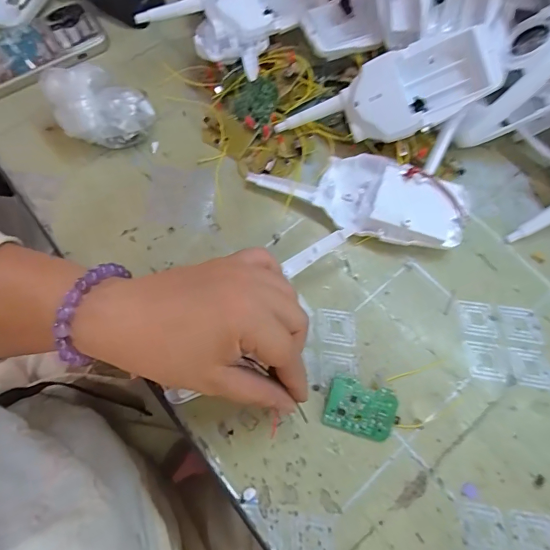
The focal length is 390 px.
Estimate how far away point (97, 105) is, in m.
0.31
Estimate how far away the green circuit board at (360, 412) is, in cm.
25.3
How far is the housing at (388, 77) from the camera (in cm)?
30.5
